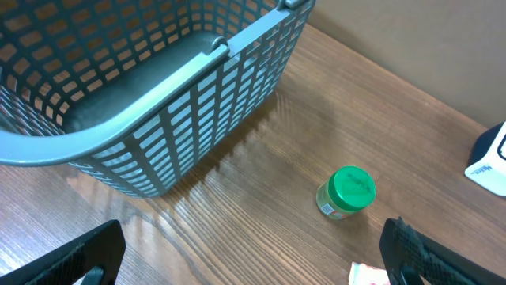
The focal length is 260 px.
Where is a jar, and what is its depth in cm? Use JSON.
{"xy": [346, 193], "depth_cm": 37.4}
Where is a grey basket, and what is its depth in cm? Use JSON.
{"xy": [136, 76], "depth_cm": 50.5}
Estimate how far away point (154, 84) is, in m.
0.505
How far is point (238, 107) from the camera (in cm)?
38.7
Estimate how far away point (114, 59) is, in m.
0.470
